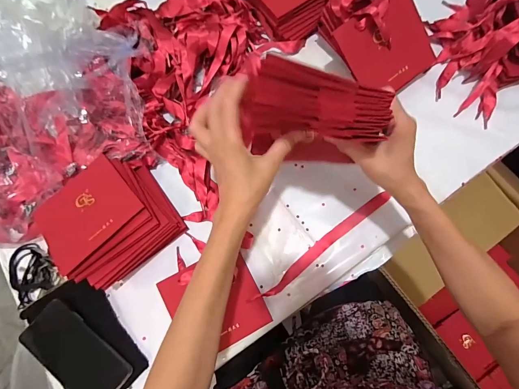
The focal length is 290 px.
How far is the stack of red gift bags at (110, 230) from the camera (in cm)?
45.4
